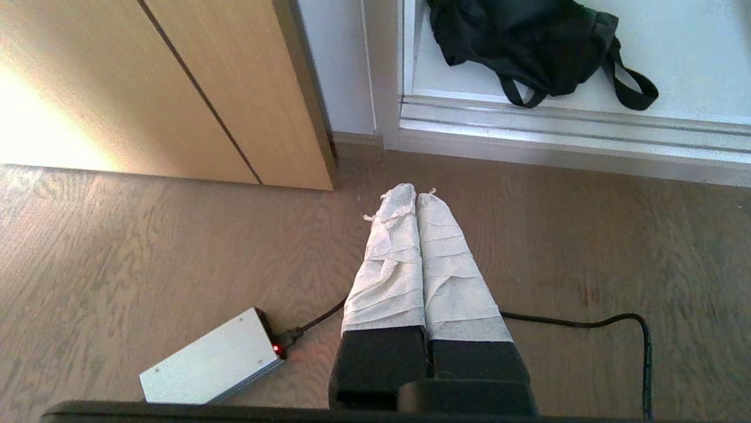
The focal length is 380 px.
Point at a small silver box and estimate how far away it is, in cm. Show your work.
Pixel: (230, 357)
Endpoints: (195, 341), (226, 395)
Size in pixels = sqrt((226 - 195)^2 + (395 - 341)^2) = 62 px
Actual size ≈ 10.6 cm
Depth = focal length * actual size / size in pixels = 380 * 10.6 / 62 = 65.0 cm
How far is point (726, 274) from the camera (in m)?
0.704
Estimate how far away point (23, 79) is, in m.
0.575
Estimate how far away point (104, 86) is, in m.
0.566
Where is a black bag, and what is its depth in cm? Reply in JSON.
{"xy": [543, 42], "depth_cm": 76.7}
